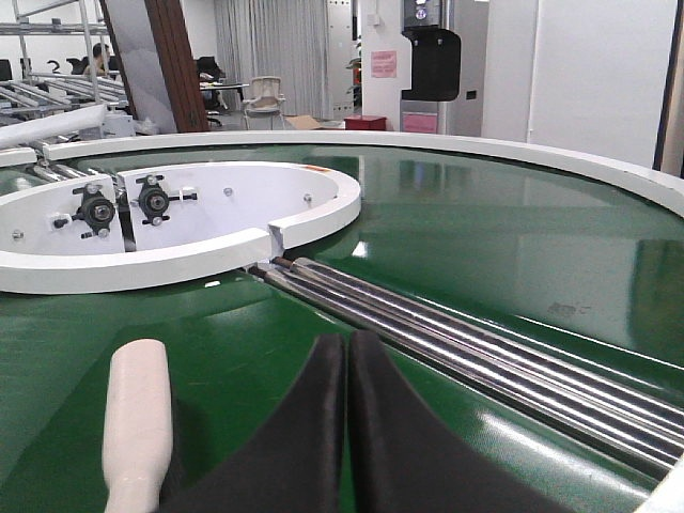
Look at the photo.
| the point at 419,406 depth estimate | 84 millimeters |
| closer one (the broom at 137,421, the point at 606,181) | the broom at 137,421 |
| 3D dist the broom at 137,421 to the point at 538,230 | 642 millimeters |
| distance from camera to the point at 184,216 | 1142 millimeters |
| the point at 647,392 distance from lens | 407 millimeters |
| straight-line distance the point at 647,392 to the point at 419,406 | 401 millimeters |
